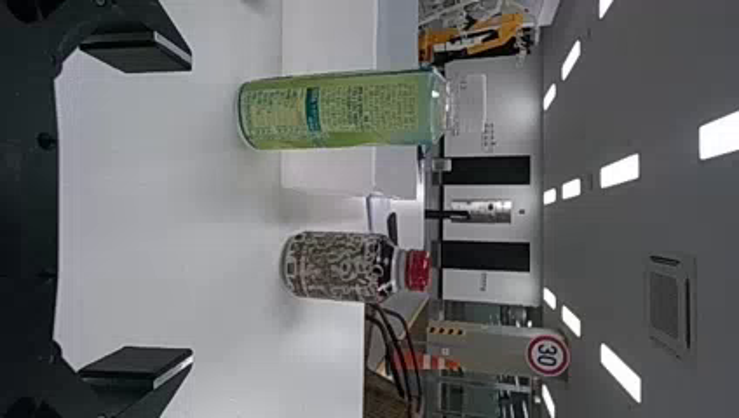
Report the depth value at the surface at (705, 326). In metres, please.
~2.902 m.

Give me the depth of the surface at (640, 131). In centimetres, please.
~396.2 cm.

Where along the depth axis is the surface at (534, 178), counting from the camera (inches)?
~318.2 in.

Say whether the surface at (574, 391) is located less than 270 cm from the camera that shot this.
Nope.

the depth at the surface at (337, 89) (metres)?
~0.248 m.

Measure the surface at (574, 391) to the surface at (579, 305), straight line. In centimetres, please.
~131.3 cm.

